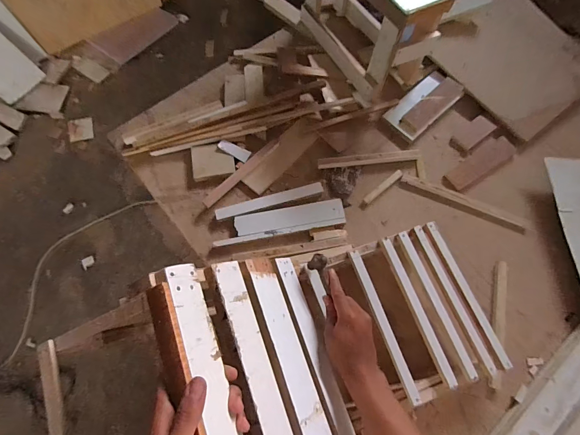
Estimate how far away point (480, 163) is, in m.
0.76
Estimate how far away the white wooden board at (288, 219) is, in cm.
71.8
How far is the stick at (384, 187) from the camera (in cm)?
75.0
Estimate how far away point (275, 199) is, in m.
0.71
